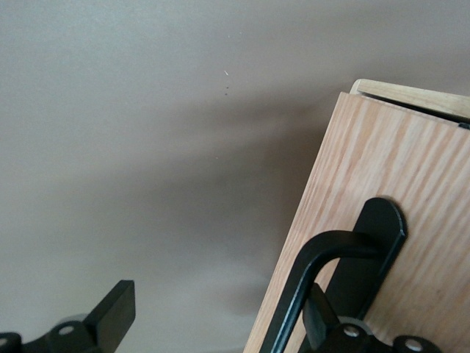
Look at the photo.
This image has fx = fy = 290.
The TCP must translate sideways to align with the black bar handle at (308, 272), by 0.045 m right.
